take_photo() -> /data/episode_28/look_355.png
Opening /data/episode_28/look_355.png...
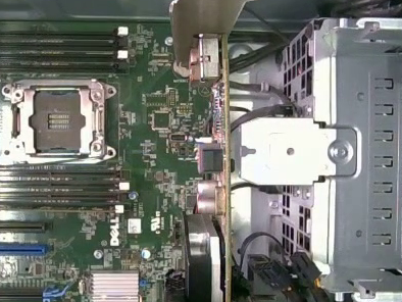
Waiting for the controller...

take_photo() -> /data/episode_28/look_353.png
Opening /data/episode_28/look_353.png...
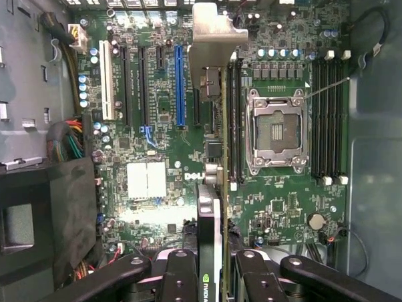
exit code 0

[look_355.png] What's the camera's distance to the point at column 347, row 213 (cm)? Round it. I'd estimate 29 centimetres.
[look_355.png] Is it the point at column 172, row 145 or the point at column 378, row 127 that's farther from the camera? The farther one is the point at column 172, row 145.
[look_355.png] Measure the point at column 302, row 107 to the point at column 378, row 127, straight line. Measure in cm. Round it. Roughly 6 centimetres in a straight line.
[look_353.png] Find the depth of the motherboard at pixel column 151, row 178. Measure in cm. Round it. 31 centimetres or so.
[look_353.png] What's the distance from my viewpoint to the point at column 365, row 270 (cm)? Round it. Maybe 30 centimetres.
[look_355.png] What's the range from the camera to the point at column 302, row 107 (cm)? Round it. That's 32 centimetres.
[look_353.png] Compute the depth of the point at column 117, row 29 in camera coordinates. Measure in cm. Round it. Approximately 30 centimetres.
